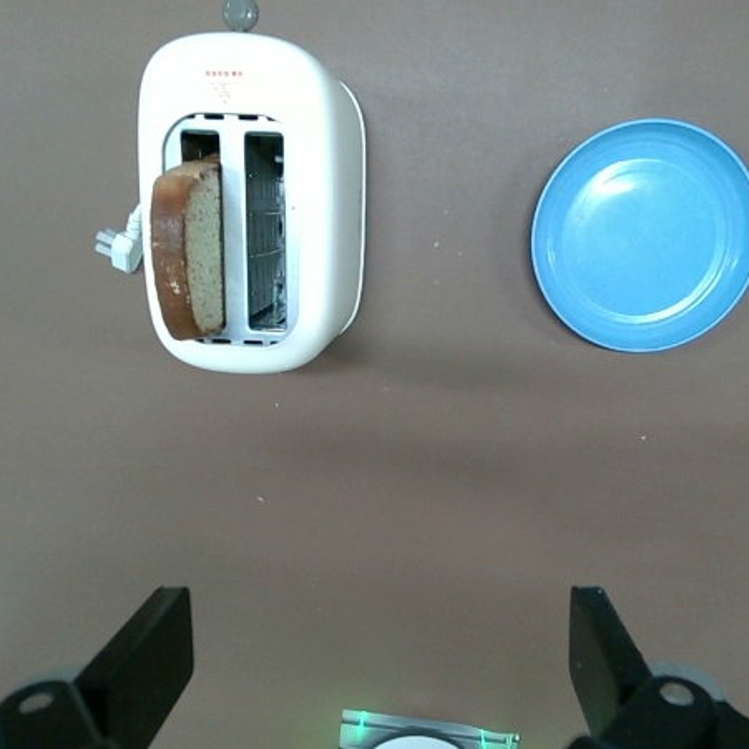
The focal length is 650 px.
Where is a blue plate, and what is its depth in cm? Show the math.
Location: (648, 213)
Edge pixels: (646, 120), (646, 351)
Size in pixels = 351 − 120 = 231 px
Real size ≈ 19.8 cm
Depth = focal length × real size ÷ size in pixels = 650 × 19.8 ÷ 231 = 55.7 cm
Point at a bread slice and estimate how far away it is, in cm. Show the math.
Location: (188, 193)
Edge pixels: (184, 162), (190, 338)
Size in pixels = √((190 − 184)² + (338 − 162)²) = 176 px
Real size ≈ 10.4 cm
Depth = focal length × real size ÷ size in pixels = 650 × 10.4 ÷ 176 = 38.4 cm
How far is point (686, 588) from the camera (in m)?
0.65
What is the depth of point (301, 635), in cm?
67.6
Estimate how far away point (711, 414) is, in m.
0.61
